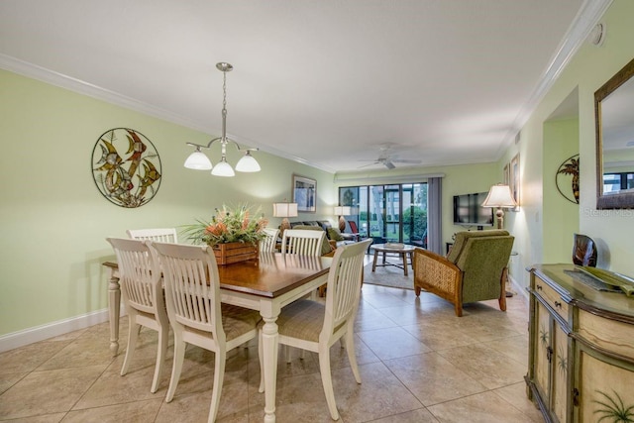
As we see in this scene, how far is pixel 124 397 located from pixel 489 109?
4.37 m

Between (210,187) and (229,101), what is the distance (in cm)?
146

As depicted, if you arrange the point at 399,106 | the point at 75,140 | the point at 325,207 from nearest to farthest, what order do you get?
the point at 75,140
the point at 399,106
the point at 325,207

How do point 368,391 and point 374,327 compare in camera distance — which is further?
point 374,327

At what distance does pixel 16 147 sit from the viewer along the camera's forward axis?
2318 mm

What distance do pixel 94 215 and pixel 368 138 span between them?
3.82 meters

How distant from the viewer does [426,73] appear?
248 cm

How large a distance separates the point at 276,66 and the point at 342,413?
2.57 meters

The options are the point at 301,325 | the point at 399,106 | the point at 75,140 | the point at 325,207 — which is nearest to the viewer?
the point at 301,325

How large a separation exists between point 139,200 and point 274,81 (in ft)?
6.73

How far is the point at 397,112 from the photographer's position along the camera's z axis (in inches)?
136

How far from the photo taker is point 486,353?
225cm

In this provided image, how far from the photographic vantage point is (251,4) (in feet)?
5.46

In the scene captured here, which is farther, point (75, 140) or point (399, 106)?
point (399, 106)

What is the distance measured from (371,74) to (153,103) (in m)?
2.48

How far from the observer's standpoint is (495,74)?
2.51m

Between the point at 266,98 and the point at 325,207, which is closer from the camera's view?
the point at 266,98

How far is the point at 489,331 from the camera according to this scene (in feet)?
8.75

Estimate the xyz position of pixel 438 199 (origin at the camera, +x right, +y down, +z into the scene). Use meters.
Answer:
(3.08, -0.30, 7.02)

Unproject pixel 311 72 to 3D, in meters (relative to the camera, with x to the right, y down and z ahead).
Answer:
(-0.05, -1.24, 2.48)

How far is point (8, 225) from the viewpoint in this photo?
228 cm

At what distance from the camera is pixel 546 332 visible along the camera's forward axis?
147cm

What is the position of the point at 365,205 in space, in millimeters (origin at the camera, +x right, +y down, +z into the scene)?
(1442, -178, 8305)
